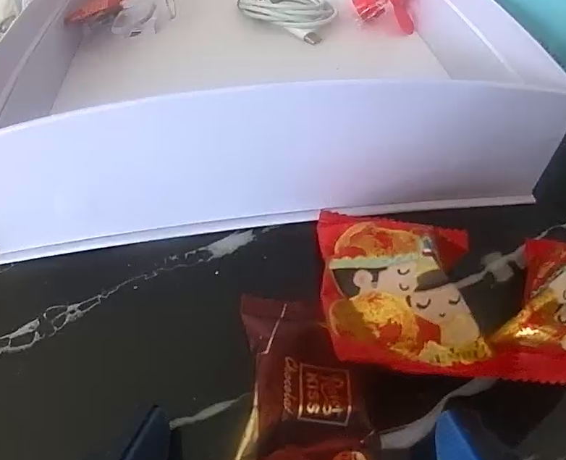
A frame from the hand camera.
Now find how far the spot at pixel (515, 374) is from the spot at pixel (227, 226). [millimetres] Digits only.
108

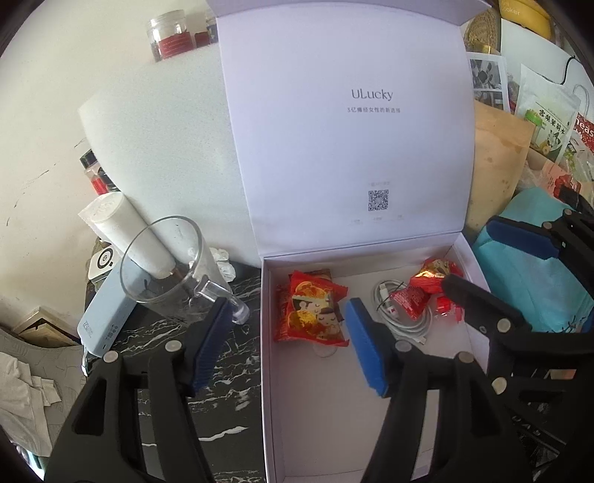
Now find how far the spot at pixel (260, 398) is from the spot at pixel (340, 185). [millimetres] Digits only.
213

